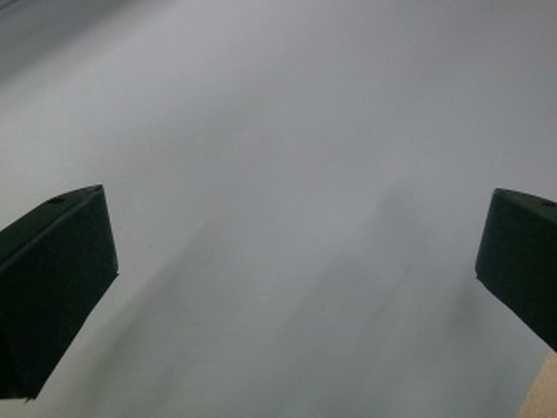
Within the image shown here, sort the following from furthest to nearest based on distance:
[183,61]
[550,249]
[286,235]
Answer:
[183,61], [286,235], [550,249]

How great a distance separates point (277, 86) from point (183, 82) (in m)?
0.04

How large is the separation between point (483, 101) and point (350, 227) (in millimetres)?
81

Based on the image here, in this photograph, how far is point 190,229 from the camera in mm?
125

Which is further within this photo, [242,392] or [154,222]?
[154,222]

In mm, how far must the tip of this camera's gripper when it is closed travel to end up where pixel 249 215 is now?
24

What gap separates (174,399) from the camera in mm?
102

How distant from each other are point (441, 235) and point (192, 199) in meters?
0.09

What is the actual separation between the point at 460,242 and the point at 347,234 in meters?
0.04

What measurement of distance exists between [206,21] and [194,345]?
13.8 cm

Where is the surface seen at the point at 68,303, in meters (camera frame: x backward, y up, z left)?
(-0.071, -0.018, 0.040)

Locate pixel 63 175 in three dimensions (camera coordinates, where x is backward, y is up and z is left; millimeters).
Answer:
(-132, 12, 77)

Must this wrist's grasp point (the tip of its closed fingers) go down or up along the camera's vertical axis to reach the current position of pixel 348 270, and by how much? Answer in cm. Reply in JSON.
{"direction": "down", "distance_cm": 1.8}

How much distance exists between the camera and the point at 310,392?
0.344ft

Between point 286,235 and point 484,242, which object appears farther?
point 286,235

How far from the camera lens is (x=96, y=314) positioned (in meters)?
0.11

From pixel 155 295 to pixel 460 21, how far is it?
0.577ft

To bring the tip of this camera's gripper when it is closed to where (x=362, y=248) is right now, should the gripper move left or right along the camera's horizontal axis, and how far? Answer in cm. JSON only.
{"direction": "right", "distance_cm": 2.0}

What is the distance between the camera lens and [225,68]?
6.18 inches

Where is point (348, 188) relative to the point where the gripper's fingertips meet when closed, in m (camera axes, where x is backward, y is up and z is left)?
(-0.022, 0.009, -0.017)

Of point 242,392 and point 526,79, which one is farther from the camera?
point 526,79

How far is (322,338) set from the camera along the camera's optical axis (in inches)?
4.38

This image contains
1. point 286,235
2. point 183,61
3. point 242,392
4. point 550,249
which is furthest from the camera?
point 183,61

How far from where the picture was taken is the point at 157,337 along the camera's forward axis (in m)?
0.11

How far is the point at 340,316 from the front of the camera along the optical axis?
11.4cm

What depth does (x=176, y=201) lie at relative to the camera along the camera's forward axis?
0.424ft

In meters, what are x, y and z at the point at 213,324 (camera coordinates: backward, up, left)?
(-0.112, -0.034, 0.019)
